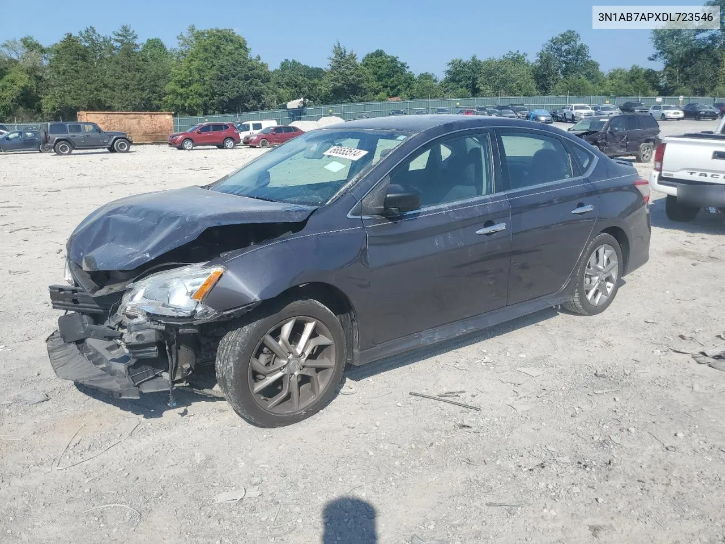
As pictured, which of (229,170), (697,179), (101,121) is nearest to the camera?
(697,179)

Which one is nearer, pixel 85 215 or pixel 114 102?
pixel 85 215

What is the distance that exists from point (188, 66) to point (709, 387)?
263ft

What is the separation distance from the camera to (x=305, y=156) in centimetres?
492

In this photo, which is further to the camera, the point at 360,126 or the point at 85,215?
the point at 85,215

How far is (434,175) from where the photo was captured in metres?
4.60

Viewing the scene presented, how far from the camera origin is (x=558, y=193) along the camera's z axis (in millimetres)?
5246

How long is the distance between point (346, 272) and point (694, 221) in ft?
28.2

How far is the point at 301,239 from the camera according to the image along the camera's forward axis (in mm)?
3826

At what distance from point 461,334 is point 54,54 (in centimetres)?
7795

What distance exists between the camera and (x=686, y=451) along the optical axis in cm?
363

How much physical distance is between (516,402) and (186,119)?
55.6 meters

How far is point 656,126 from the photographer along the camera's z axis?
21469mm

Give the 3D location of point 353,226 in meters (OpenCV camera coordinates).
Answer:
(-0.06, -0.29, 4.04)

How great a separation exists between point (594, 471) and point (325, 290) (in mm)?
1858

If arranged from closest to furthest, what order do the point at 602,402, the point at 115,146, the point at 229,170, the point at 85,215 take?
the point at 602,402 → the point at 85,215 → the point at 229,170 → the point at 115,146

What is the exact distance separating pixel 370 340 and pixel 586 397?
1528 mm

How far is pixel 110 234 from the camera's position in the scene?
4.08 metres

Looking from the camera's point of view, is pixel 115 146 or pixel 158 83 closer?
pixel 115 146

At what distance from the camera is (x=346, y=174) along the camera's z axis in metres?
4.38

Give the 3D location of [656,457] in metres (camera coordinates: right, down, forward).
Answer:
(1.63, 1.03, 3.57)

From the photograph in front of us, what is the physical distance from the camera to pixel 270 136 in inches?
1545

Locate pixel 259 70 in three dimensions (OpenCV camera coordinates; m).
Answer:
(-11.48, -22.48, 71.56)
